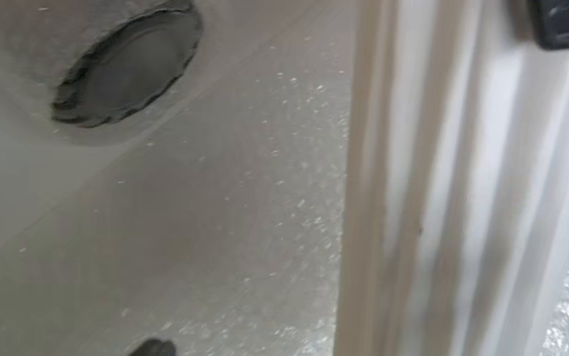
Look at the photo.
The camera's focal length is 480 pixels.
range the surface at [272, 120] to the surface at [480, 97] (cm): 26
closer: the surface at [187, 46] or the surface at [480, 97]: surface at [480, 97]
the surface at [404, 52] camera range (cm): 11
